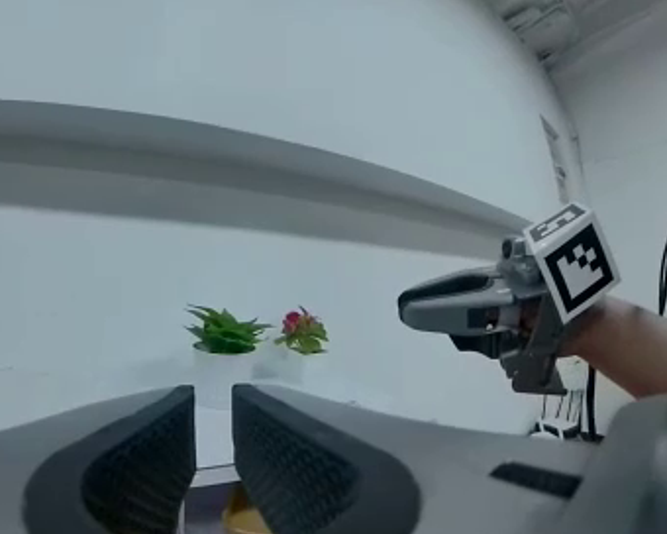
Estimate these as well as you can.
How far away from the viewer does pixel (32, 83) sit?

25.8 cm

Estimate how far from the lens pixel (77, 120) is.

34.7 cm

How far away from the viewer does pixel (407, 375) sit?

96.4 cm

